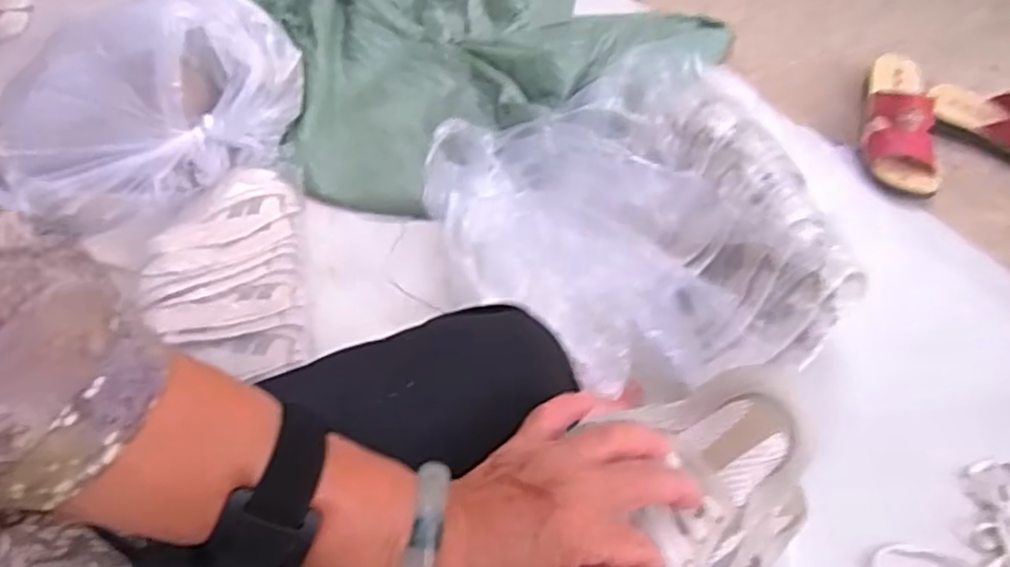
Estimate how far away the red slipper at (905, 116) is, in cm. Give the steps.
Edge pixels: (889, 53), (902, 193)
Real span across the line of sight ≈ 18.4 cm
Span in the image = √((902 - 889)² + (193 - 53)²) = 141 px
Focal length ≈ 740 px
Depth = focal length · real span / span in the image = 740 · 18.4 / 141 = 96.6 cm
